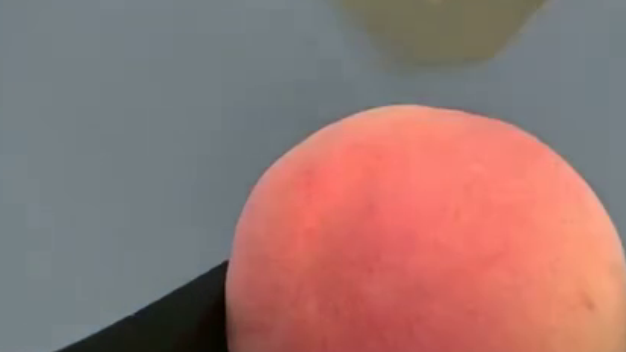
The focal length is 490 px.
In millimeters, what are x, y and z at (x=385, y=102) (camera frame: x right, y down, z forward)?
(27, -27, 178)

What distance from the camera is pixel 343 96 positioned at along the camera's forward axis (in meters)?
0.178

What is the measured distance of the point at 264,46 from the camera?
174mm

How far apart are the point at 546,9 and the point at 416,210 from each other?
0.450 ft

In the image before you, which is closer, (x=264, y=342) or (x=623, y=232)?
(x=264, y=342)

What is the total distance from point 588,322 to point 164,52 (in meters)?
0.155

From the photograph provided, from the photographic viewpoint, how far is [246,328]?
3.12 inches

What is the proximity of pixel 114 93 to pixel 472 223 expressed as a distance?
5.74 inches

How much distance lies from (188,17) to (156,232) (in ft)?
0.257

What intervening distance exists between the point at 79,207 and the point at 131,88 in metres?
0.048

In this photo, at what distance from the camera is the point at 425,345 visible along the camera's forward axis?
0.068 metres

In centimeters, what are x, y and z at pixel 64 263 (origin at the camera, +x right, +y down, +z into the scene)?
(-9.1, 3.2, 19.2)

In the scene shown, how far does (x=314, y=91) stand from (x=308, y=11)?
2.7 cm

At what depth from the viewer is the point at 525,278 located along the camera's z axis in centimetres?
6.7

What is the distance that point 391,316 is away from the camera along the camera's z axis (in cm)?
7.0

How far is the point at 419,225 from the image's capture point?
0.235 ft

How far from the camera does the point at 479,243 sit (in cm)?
6.9

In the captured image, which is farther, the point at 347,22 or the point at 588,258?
the point at 347,22

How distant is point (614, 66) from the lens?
0.574 ft

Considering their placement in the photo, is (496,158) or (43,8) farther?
(43,8)

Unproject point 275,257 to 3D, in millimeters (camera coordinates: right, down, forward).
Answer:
(-6, 13, 78)
